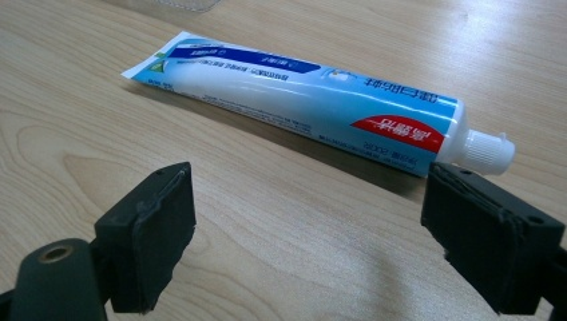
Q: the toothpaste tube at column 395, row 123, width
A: roughly 3.6 cm
